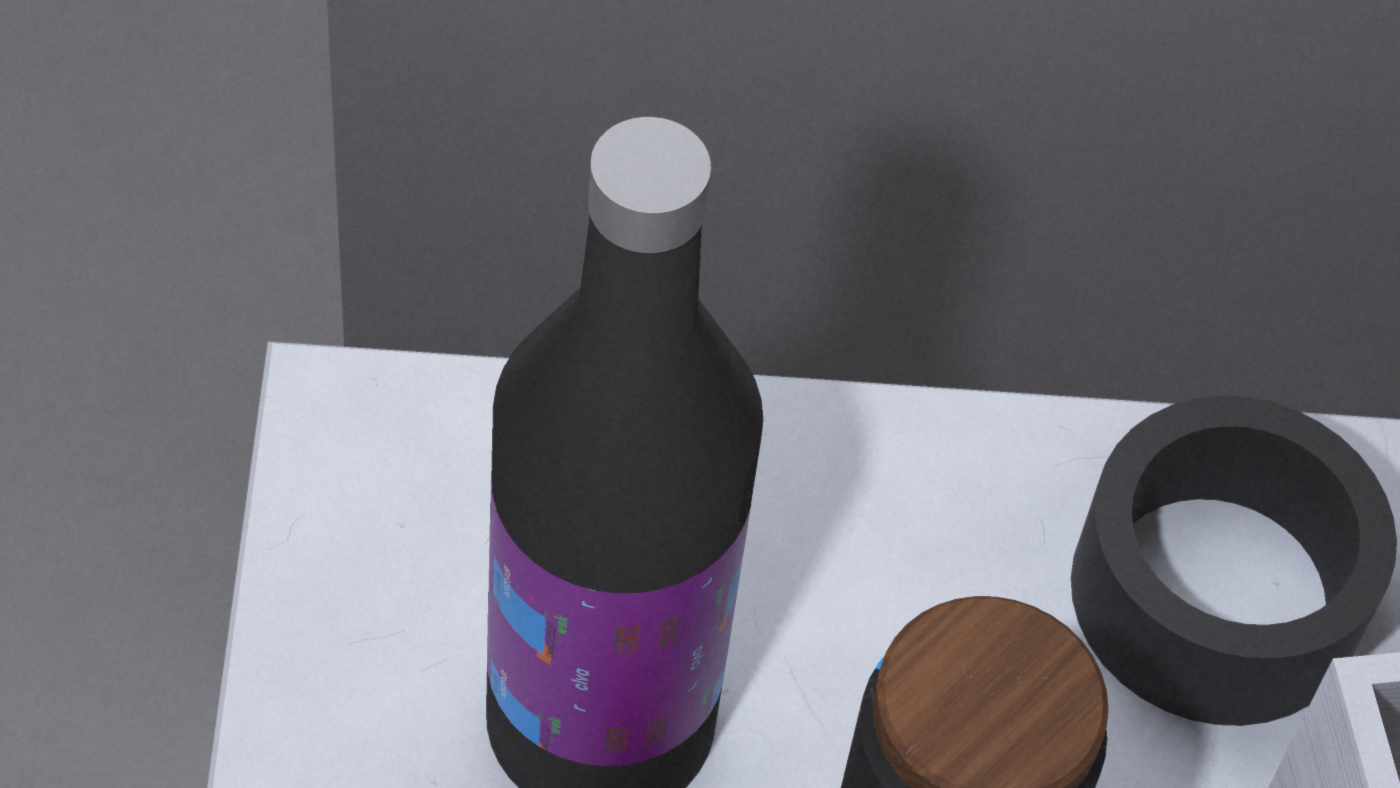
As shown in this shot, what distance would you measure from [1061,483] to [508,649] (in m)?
0.239

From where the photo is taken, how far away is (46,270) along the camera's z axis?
218.9 centimetres

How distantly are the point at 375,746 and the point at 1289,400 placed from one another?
0.708 m

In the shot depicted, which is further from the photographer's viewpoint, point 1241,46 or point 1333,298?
point 1333,298

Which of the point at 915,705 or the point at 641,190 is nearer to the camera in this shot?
the point at 641,190

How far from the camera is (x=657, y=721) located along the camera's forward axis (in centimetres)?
95.9

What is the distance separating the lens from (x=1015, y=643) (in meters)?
0.889

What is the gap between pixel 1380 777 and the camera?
2.597 ft

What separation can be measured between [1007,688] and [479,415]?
0.277 metres

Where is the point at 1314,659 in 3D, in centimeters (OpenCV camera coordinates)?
(19.9, 8.6, 101.5)

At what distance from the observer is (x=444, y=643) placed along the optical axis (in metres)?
1.042

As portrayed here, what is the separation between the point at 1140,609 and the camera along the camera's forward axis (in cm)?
101.3

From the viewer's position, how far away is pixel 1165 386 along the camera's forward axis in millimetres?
1583

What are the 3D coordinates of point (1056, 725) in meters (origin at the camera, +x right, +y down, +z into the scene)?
(0.100, 0.093, 0.876)

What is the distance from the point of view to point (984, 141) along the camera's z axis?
142.0cm

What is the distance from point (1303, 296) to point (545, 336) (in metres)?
0.742

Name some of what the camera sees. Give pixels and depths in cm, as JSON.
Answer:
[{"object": "bottle", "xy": [620, 493], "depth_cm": 84.9}]
